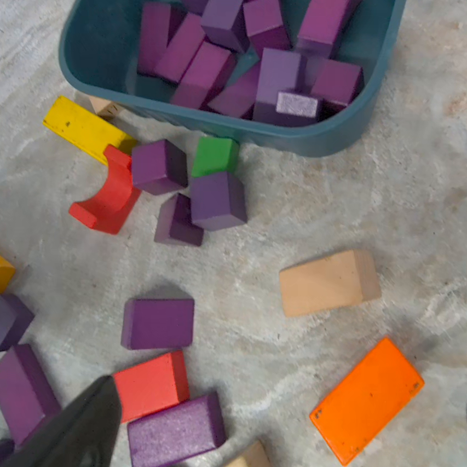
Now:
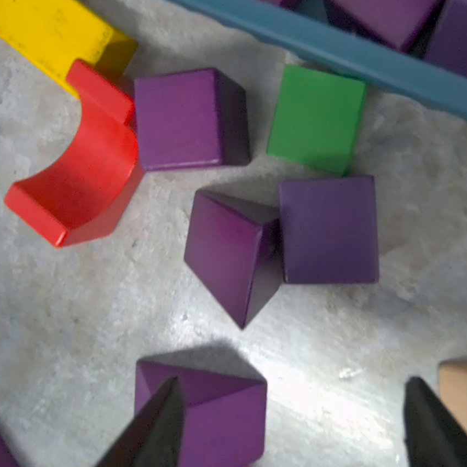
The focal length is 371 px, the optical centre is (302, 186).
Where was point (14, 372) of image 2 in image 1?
[56, 323]
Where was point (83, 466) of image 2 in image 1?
[89, 377]
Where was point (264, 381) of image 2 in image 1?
[192, 299]
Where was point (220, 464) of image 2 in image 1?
[165, 342]
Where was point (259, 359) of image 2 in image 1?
[190, 288]
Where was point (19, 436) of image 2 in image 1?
[54, 364]
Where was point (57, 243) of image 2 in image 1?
[90, 225]
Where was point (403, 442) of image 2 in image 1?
on the gripper
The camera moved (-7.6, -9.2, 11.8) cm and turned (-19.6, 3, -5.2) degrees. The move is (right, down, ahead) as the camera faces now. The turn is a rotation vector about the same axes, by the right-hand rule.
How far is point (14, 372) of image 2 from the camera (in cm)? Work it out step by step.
Same point in image 1: (56, 323)
Lens distortion: small, but non-square pixels can throw off triangulation
Estimated depth ≈ 15.7 cm
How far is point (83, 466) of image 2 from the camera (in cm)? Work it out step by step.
Same point in image 1: (89, 377)
Lens distortion: small, but non-square pixels can throw off triangulation
Estimated depth ≈ 15.3 cm
